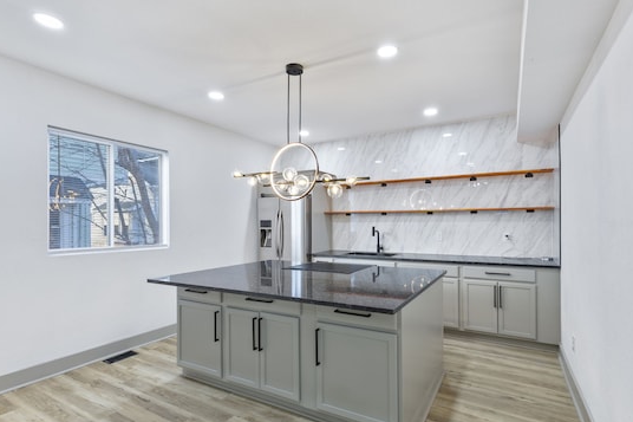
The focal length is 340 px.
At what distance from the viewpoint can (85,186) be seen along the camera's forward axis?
351cm

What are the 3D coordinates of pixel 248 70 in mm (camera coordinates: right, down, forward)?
(-596, -1240, 3055)

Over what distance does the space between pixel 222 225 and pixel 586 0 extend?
14.2ft

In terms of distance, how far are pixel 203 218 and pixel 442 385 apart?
344 cm

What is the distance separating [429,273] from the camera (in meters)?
2.81

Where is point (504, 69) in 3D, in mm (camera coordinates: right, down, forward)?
(1649, -1233, 2927)

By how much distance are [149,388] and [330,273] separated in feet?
5.72

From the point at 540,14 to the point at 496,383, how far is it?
266 centimetres

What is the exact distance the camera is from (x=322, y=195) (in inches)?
212

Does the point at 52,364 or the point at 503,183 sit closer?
the point at 52,364

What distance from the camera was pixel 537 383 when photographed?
8.83ft

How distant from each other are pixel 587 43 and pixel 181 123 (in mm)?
4055

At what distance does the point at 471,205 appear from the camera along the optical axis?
437 cm

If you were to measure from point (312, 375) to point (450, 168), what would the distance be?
338 centimetres

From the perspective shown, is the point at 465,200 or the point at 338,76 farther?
the point at 465,200

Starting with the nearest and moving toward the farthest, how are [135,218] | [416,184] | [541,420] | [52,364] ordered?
1. [541,420]
2. [52,364]
3. [135,218]
4. [416,184]

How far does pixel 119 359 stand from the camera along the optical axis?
3.35 meters

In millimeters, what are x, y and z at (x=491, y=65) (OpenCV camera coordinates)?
(1502, -1236, 2868)

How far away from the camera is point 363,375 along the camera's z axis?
1997 millimetres

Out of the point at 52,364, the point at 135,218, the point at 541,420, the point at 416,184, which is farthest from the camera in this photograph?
the point at 416,184

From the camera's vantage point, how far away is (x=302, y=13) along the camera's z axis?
223 centimetres

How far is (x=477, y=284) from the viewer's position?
3.72 metres
